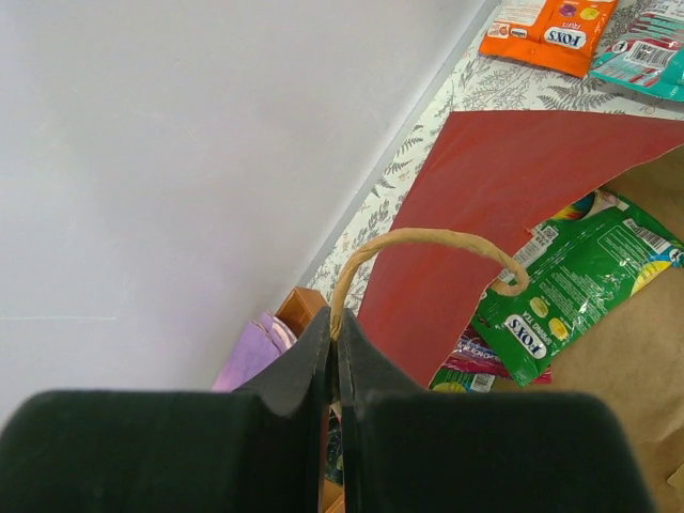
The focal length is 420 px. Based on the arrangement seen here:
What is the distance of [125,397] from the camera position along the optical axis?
0.03 metres

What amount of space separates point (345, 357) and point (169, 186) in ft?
1.48

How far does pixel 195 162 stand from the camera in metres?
0.48

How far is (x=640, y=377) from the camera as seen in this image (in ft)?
1.10

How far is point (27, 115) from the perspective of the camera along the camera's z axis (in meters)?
0.38

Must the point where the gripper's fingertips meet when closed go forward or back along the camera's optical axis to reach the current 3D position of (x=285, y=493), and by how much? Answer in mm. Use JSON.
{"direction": "back", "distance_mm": 99}

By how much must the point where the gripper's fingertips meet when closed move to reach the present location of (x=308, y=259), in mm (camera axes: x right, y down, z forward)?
(-54, -23, 510)

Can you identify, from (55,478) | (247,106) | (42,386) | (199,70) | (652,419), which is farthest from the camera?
(42,386)

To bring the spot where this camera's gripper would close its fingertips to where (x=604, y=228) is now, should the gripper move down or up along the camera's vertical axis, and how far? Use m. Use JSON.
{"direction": "up", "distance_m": 0.046}

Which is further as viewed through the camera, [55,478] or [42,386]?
[42,386]

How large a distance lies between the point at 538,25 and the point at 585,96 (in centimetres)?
9.9

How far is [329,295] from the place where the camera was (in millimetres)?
613

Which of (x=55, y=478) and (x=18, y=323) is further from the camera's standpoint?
(x=18, y=323)

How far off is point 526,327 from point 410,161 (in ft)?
0.94

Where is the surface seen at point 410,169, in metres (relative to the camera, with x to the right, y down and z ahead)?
(0.088, -0.124, 0.555)

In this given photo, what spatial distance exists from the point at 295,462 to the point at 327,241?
590 millimetres

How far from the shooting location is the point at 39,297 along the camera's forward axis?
48.5 cm

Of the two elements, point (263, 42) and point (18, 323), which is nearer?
point (263, 42)

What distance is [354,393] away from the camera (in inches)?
2.93

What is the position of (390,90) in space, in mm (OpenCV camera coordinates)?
(61, -231, 557)

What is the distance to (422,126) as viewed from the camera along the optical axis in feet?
1.82

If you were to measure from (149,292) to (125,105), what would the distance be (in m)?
0.25

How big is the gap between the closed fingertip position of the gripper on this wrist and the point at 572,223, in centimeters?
28.7

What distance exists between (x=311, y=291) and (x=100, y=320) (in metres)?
0.28

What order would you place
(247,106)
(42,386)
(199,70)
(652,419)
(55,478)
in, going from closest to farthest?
(55,478)
(652,419)
(199,70)
(247,106)
(42,386)

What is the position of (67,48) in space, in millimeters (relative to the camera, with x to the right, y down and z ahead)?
(-246, -189, 364)

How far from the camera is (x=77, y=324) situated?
530 mm
